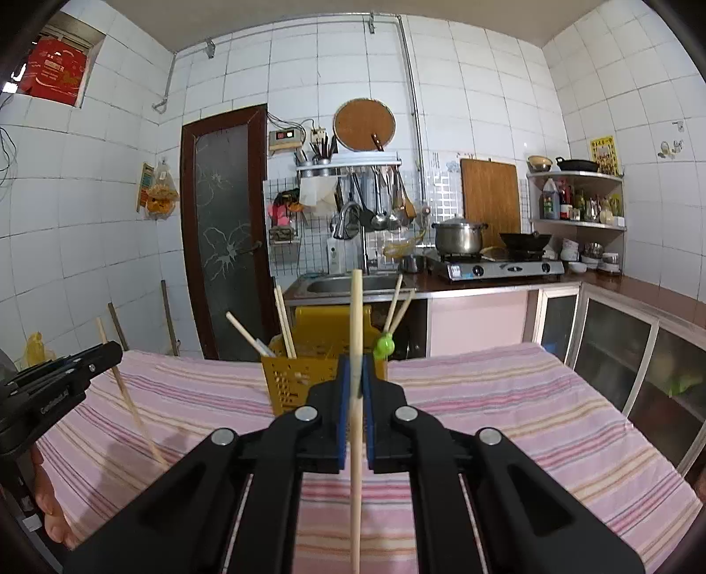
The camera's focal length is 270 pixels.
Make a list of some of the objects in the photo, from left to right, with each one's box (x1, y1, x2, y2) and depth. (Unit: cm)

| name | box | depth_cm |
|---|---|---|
| brown framed glass door | [180, 106, 276, 361] | 148.9 |
| yellow plastic basket | [261, 306, 386, 416] | 37.5 |
| metal sink | [305, 274, 406, 295] | 128.8 |
| round wooden board | [333, 98, 395, 151] | 140.9 |
| metal ladle | [370, 170, 388, 231] | 142.1 |
| green plastic toy | [373, 333, 395, 360] | 28.2 |
| metal ladle | [383, 176, 402, 230] | 148.7 |
| gas stove | [425, 251, 564, 282] | 112.3 |
| silver cooking pot | [432, 217, 488, 255] | 119.0 |
| wooden cutting board | [460, 159, 521, 247] | 150.6 |
| black wok | [499, 232, 552, 252] | 117.2 |

